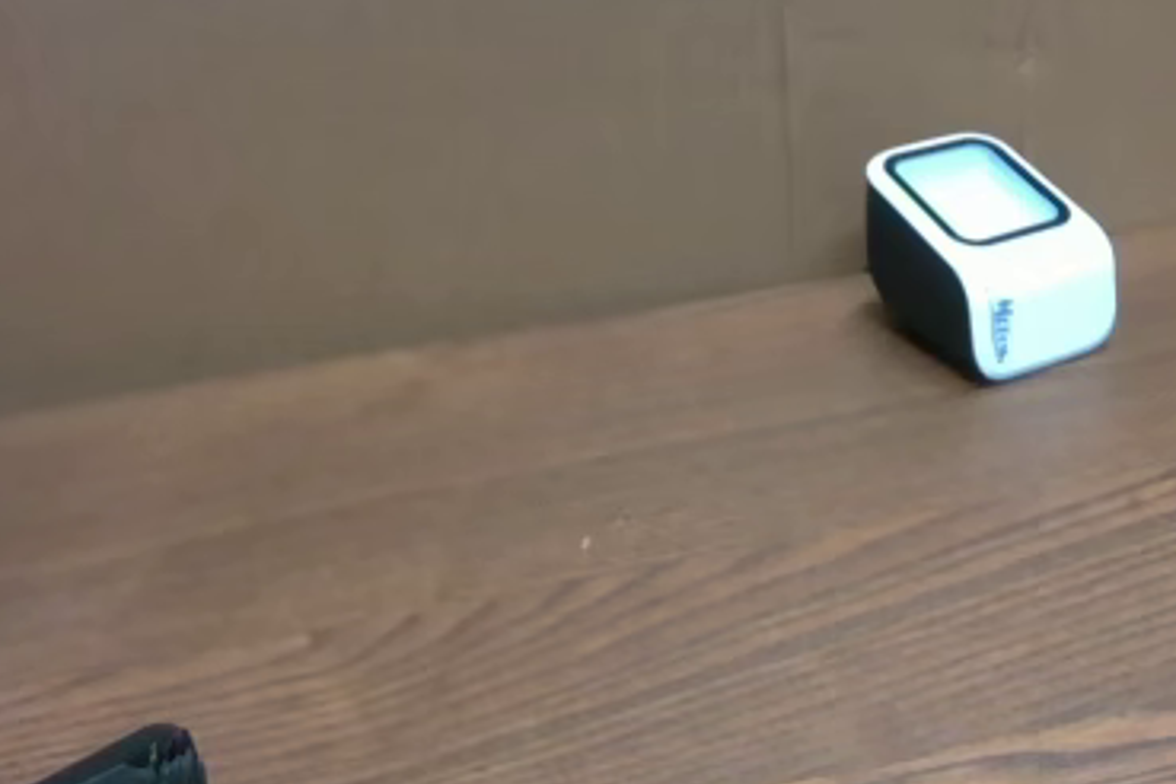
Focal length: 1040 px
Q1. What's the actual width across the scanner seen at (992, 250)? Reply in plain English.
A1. It's about 113 millimetres across.

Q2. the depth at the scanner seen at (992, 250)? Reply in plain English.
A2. Roughly 498 millimetres from the viewpoint.

